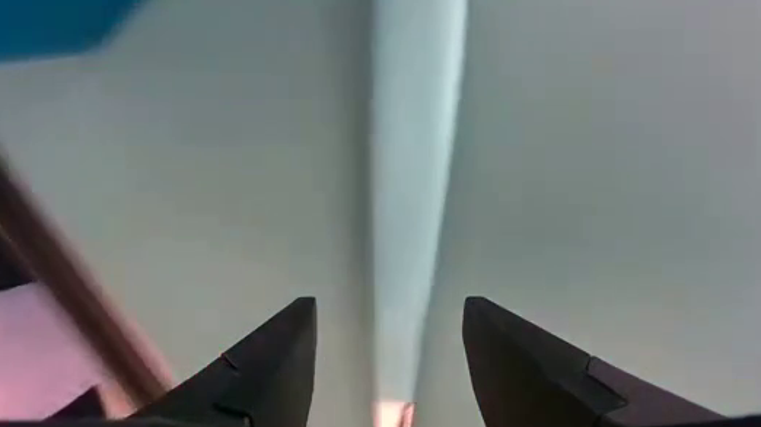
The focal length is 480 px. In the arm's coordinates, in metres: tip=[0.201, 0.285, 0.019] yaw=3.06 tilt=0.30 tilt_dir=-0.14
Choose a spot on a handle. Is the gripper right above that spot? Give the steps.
Handle: at (413, 172)
Spot straight below the gripper: (415, 293)
Error right in the picture: about -0.003 m
Error up in the picture: about 0.032 m
Picture right, in the arm's axes = (cos(yaw), sin(yaw)) = (cos(3.06), sin(3.06)) = (-0.997, 0.082)
Picture up, in the arm's axes = (-sin(yaw), cos(yaw)) = (-0.082, -0.997)
Move = error right * picture right + error up * picture up = -0.003 * (-0.997, 0.082) + 0.032 * (-0.082, -0.997) = (0.000, -0.032) m
Target = tip + move = (0.201, 0.285) + (0.000, -0.032) = (0.201, 0.253) m
Length of the move = sqrt(0.000^2 + (-0.032)^2) = 0.032 m
Lined up (within 0.02 m)? 0.032 >= 0.02, so no
